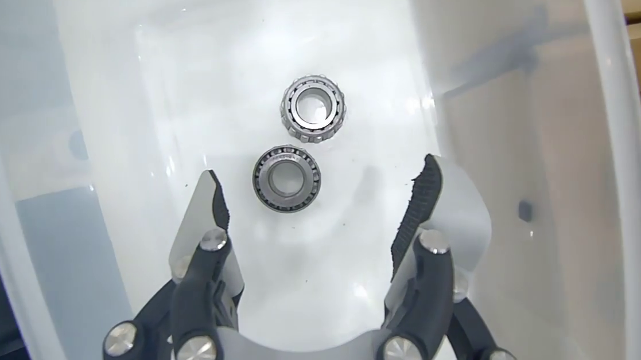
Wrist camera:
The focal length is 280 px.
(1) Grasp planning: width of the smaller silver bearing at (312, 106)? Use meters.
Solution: About 0.036 m.
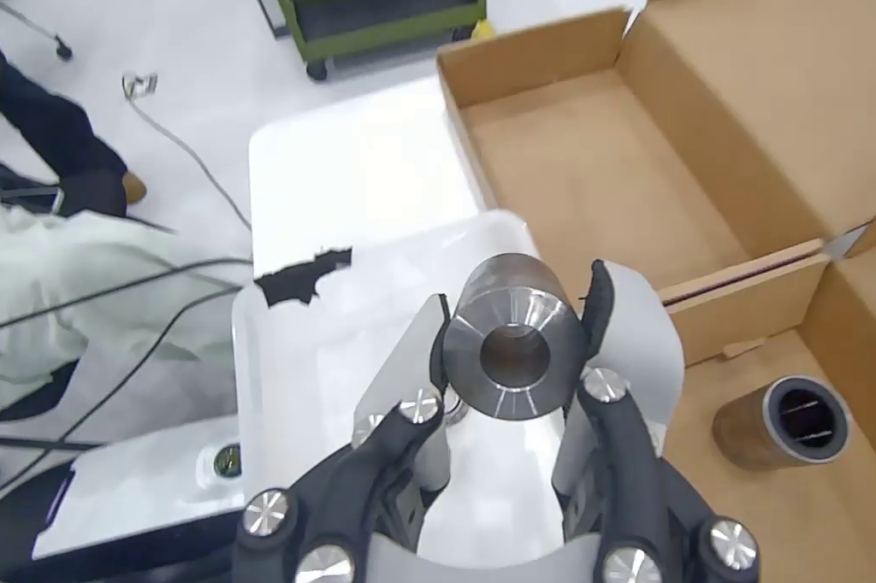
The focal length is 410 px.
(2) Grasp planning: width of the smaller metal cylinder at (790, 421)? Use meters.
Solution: About 0.049 m.
